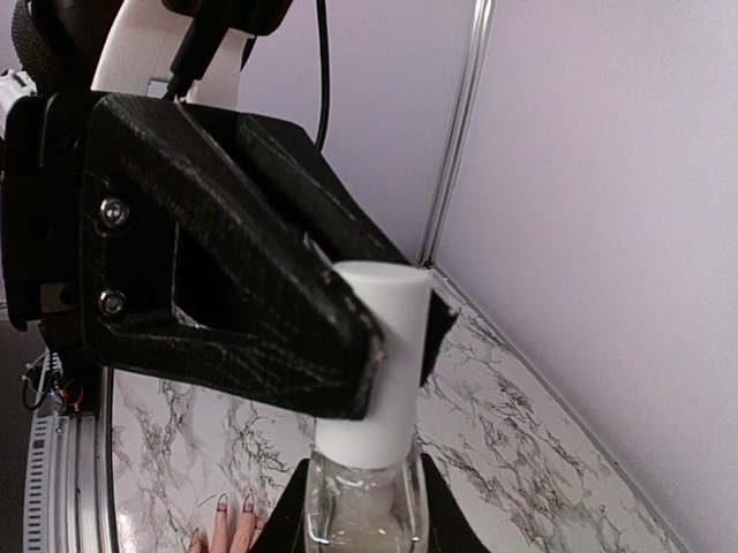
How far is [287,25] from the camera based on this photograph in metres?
0.585

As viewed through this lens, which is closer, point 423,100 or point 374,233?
point 374,233

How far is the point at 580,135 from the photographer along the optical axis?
1.870 ft

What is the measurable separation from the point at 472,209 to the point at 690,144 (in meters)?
0.496

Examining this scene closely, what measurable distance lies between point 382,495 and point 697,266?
1.914ft

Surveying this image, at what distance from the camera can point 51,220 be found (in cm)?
7.8

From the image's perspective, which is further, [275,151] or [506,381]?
[506,381]

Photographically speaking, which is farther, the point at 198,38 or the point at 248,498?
the point at 248,498

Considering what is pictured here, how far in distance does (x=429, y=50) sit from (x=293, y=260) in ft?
2.685

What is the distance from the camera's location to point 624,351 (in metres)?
0.530

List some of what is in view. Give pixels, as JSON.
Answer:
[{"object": "small clear bottle", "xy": [355, 507]}]

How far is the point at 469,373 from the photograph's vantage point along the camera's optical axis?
2.177 feet

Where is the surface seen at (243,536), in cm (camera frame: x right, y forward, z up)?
(-12.5, 35.6, -28.7)

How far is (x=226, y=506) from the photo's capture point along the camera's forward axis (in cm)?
38.3

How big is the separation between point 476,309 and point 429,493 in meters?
0.822

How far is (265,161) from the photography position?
0.085 metres

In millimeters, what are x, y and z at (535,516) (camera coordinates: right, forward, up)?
(242, 435, -333)

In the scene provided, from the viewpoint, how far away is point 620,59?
466 millimetres
